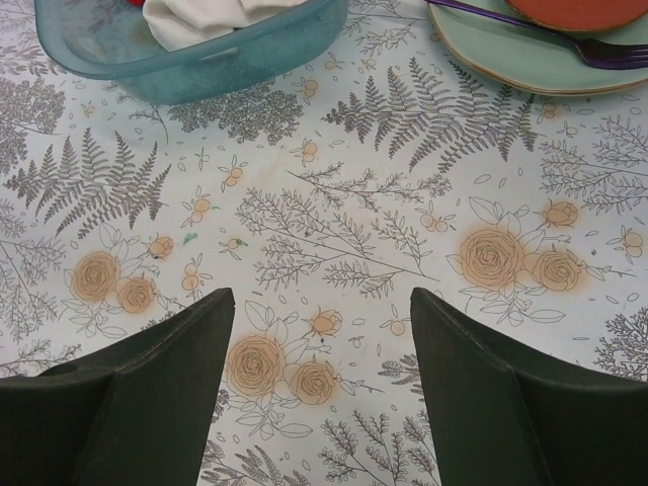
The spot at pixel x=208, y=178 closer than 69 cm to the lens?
Yes
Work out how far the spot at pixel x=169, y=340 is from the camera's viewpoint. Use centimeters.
~9.3 cm
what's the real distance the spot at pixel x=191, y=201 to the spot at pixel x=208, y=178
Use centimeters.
~2.3 cm
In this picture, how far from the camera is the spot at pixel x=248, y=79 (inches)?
~12.3 in
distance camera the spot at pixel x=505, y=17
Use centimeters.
~28.8 cm
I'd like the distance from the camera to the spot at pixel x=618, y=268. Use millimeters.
~248 mm
